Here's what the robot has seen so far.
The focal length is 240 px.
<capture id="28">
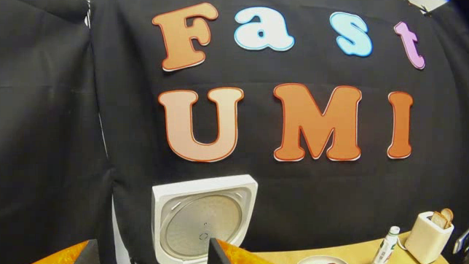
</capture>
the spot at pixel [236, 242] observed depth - 51.2cm
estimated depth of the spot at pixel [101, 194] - 81.0cm
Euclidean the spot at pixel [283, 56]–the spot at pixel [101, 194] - 98.0cm
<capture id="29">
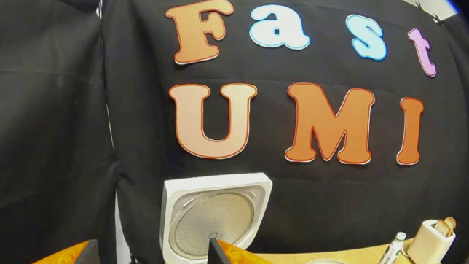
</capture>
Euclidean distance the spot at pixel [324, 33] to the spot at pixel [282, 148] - 55.7cm
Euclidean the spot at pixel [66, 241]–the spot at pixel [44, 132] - 42.2cm
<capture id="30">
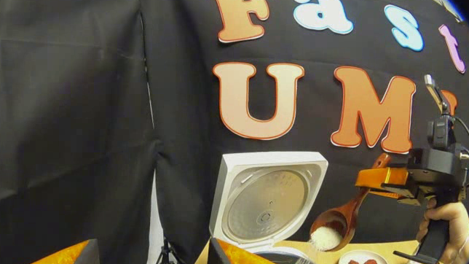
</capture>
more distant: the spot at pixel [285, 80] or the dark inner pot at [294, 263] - The spot at pixel [285, 80]
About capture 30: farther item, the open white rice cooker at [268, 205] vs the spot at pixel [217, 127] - The spot at pixel [217, 127]
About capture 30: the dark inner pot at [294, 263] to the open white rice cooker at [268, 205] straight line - 18.8cm
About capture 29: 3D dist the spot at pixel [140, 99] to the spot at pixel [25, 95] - 50.0cm
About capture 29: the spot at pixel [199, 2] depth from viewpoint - 88.3cm
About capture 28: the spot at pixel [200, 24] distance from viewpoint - 89.4cm
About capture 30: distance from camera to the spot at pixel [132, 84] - 80.5cm
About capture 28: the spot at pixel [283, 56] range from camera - 87.2cm
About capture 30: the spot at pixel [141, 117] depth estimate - 85.8cm
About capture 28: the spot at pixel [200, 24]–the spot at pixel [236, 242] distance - 91.2cm
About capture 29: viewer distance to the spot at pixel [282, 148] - 84.8cm
